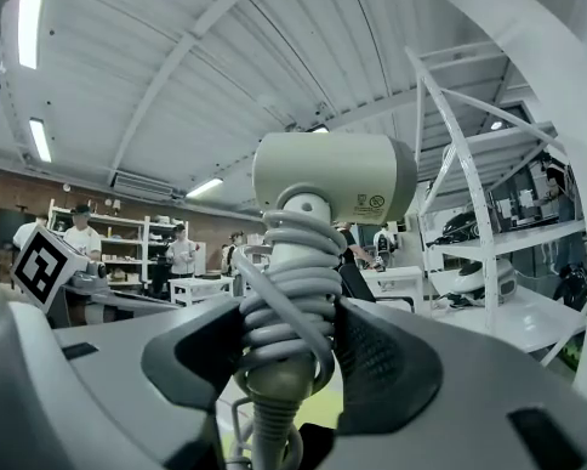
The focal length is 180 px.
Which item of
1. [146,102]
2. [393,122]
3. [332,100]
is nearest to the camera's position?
[146,102]

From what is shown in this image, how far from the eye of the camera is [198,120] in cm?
203.1

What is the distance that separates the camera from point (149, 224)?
11.757 feet

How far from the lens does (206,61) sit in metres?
1.20

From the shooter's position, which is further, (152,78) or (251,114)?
(251,114)

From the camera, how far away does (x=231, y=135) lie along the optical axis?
244.7 cm

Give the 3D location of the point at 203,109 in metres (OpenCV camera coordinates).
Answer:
(-1.146, -1.537, 1.843)

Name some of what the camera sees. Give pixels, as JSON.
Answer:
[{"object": "cord", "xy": [291, 286]}]

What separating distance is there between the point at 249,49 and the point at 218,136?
4.930ft

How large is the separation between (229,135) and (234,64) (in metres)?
1.22

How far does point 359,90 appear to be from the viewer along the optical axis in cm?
172.0

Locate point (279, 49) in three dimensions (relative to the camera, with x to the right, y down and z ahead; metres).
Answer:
(-0.126, -1.683, 1.185)

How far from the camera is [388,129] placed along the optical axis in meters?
2.49

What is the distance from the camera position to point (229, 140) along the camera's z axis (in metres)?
2.56

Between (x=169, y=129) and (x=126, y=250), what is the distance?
288.7 cm

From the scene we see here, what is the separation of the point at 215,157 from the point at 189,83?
166.6 centimetres

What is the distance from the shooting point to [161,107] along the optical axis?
1.65 m

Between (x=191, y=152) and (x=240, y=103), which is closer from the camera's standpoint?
(x=240, y=103)
